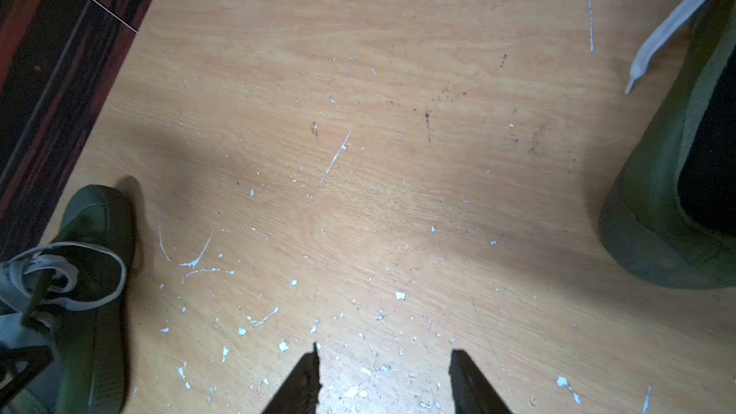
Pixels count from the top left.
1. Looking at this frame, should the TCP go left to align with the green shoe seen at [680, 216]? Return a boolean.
false
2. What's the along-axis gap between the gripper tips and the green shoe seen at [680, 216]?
That'd be 57 millimetres.
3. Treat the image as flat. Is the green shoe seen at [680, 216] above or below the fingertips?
The green shoe seen at [680, 216] appears above the fingertips in the image.
